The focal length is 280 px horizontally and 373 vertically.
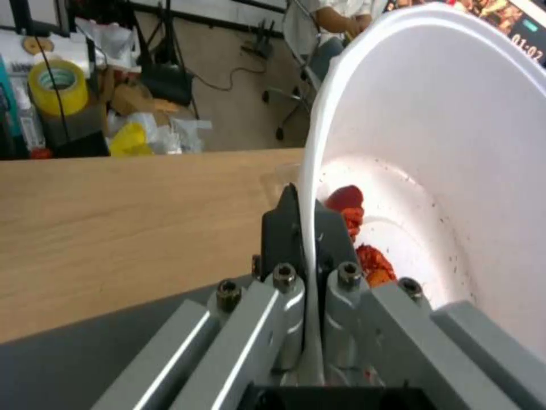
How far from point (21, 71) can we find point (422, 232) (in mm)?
1077

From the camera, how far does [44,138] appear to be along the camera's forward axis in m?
0.734

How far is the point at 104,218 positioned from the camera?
512 millimetres

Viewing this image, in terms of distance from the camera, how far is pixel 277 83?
8.886 ft

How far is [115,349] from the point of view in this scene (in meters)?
0.415

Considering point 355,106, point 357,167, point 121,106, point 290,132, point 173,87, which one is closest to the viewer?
point 355,106

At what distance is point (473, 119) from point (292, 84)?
8.978ft

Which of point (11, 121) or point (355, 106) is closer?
point (355, 106)

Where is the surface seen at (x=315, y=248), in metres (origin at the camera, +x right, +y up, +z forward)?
(0.018, -0.013, 0.115)

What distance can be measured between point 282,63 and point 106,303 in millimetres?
2848

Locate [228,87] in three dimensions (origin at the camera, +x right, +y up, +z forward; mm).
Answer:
(-383, 771, 2382)

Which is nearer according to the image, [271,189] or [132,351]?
[132,351]

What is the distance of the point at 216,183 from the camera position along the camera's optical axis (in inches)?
25.74

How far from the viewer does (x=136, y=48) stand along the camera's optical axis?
182.5 cm

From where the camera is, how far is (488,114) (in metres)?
0.200

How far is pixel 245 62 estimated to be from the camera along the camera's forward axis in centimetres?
269.8

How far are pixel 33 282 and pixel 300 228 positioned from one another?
0.493 metres

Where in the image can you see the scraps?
(356,228)
